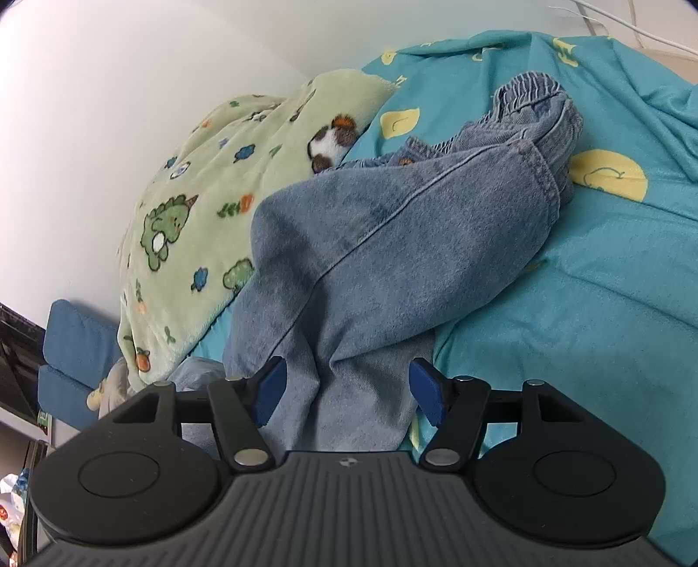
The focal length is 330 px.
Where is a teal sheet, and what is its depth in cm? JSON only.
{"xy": [602, 322], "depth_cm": 14.4}
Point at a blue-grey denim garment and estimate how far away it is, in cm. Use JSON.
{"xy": [374, 253], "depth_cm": 19.8}
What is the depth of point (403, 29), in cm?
49.8
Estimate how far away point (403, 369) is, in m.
0.217
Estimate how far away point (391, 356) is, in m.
0.221
